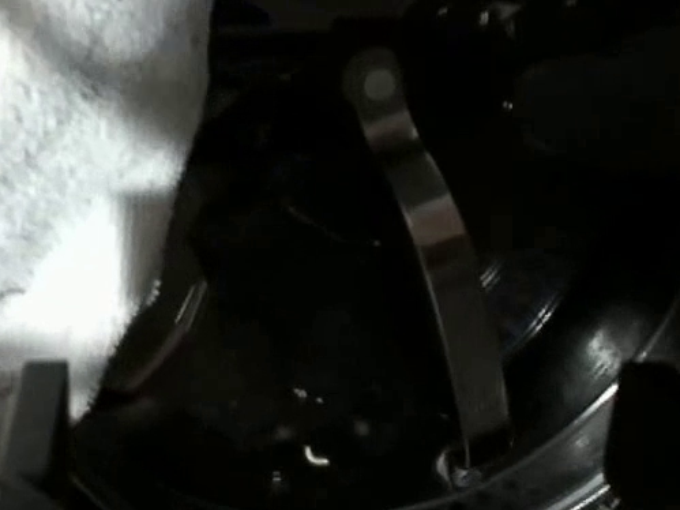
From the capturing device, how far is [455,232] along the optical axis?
30.1 centimetres

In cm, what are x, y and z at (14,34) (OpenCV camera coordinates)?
(-5.6, -3.8, 16.7)

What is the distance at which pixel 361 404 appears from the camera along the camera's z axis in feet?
1.080

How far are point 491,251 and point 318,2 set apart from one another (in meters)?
0.098

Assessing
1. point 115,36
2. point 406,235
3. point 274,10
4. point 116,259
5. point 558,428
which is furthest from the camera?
point 558,428

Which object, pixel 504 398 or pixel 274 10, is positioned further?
pixel 504 398

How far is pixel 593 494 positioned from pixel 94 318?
20.0 cm

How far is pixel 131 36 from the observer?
0.177 metres

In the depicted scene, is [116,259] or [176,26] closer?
[176,26]

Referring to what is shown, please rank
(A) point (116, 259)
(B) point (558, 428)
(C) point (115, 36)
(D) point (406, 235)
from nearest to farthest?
(C) point (115, 36)
(A) point (116, 259)
(D) point (406, 235)
(B) point (558, 428)

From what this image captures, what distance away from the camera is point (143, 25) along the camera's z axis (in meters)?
0.177

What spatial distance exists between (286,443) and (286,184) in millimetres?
90

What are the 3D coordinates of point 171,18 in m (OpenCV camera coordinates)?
(-0.031, -0.043, 0.180)

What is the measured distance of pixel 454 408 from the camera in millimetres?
336

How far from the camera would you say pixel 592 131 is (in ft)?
1.025

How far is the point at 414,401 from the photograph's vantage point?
33.5 centimetres

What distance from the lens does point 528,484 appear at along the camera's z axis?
0.348 m

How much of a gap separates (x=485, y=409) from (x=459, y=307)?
42 millimetres

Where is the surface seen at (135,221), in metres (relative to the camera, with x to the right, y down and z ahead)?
(-0.043, -0.007, 0.207)

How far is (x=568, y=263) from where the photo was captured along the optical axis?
33.1 cm

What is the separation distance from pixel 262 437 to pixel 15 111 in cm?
17.4

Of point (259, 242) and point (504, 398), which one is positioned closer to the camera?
point (259, 242)

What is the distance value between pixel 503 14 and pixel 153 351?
138mm
